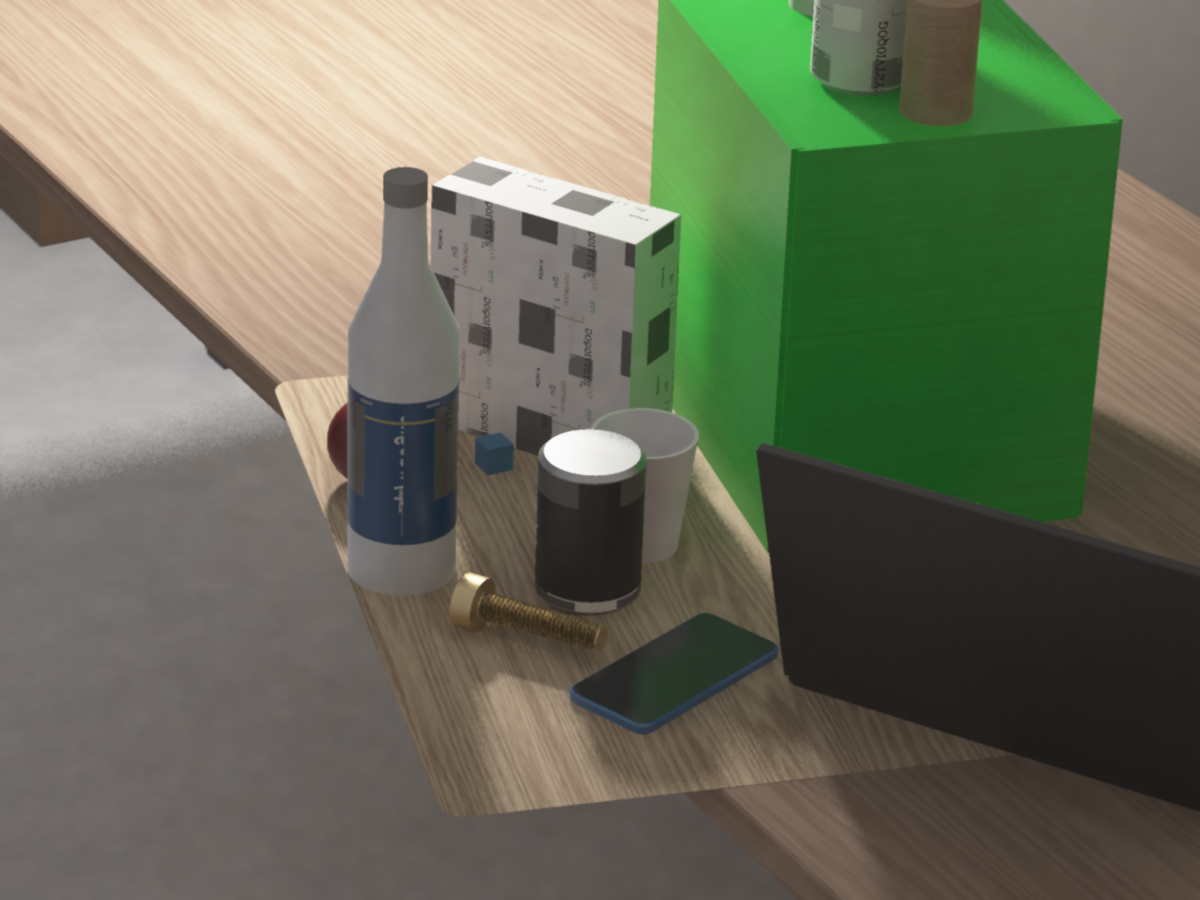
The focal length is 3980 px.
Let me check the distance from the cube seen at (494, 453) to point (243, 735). 1.26 meters.
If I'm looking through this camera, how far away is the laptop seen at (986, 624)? 2.53 meters.
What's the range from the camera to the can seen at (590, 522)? 2.71 meters.
